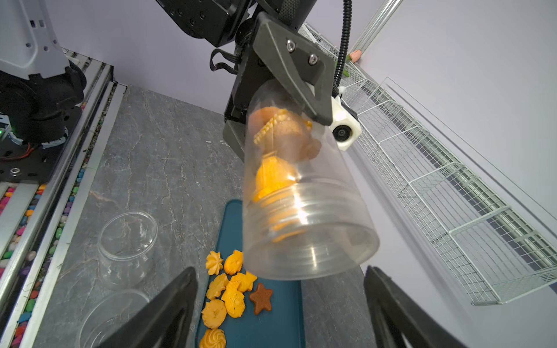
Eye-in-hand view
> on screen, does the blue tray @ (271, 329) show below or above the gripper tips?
below
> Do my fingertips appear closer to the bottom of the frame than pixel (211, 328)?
no
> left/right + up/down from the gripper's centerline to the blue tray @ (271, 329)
left 1.9 cm and down 34.9 cm
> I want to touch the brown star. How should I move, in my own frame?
left 4.3 cm, down 30.3 cm and forward 18.3 cm
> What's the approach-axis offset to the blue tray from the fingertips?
~15.1 cm
